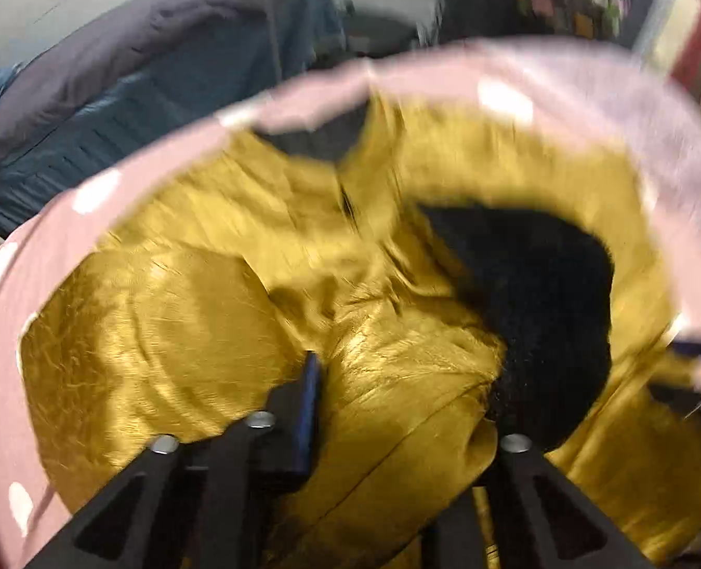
**Answer this for the image: the spot at pixel <428, 87> closer to the camera than the spot at pixel <523, 459>? Reply YES or NO.**
NO.

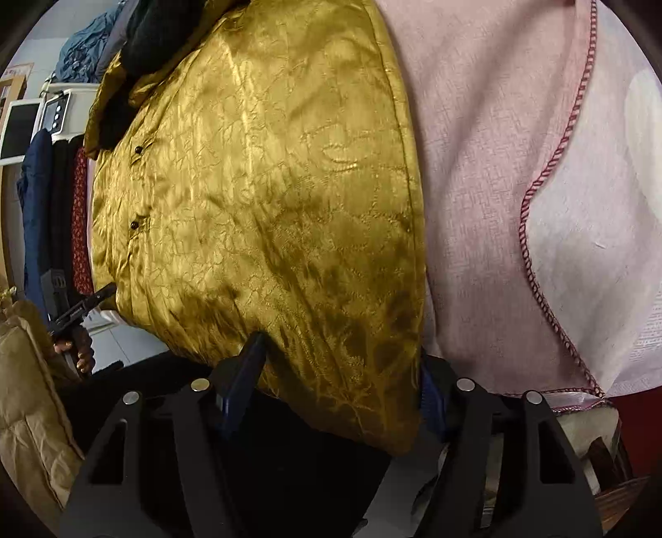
**Answer this for the image: the spot at pixel <204, 159> closer to the camera than the spot at pixel <436, 314>? Reply YES or NO.**
NO.

